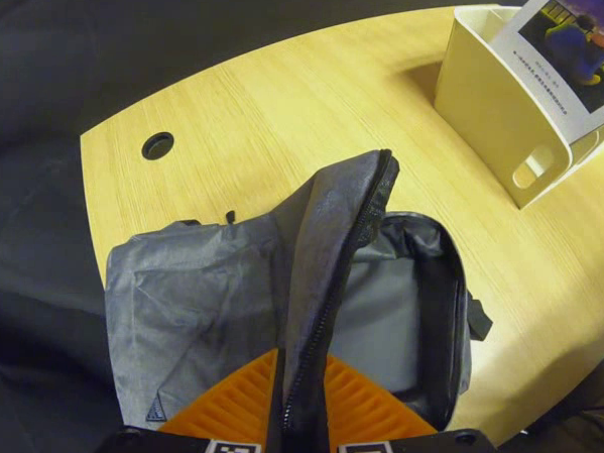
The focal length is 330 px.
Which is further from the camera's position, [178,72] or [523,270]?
[178,72]

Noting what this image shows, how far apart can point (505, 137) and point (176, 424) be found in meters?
0.422

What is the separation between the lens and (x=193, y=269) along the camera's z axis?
32.5 cm

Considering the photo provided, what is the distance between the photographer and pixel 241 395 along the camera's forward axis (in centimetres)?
9.6

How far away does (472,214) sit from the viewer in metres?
0.363

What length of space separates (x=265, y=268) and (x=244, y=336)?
8.1 centimetres

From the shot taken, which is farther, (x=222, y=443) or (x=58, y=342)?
(x=58, y=342)

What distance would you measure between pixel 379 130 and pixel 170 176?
29.7 cm

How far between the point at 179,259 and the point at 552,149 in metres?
0.425

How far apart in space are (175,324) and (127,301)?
0.067 m

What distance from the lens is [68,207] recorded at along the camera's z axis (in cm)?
48.1

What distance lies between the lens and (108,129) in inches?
18.37

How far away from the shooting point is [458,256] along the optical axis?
282 millimetres

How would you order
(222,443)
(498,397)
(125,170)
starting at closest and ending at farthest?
(222,443) < (498,397) < (125,170)

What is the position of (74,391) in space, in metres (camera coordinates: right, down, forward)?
(-0.401, 0.335, 0.391)

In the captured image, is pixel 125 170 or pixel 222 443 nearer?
pixel 222 443

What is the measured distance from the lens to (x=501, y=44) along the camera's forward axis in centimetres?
28.7

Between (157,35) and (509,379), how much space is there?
71.1 cm

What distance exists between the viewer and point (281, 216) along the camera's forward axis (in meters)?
0.347

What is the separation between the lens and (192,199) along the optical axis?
1.298 ft

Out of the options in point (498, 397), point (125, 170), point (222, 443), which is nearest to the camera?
point (222, 443)

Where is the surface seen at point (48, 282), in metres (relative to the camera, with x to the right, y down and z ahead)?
(-0.472, 0.121, 0.458)

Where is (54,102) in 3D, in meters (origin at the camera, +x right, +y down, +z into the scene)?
(-0.392, -0.225, 0.365)
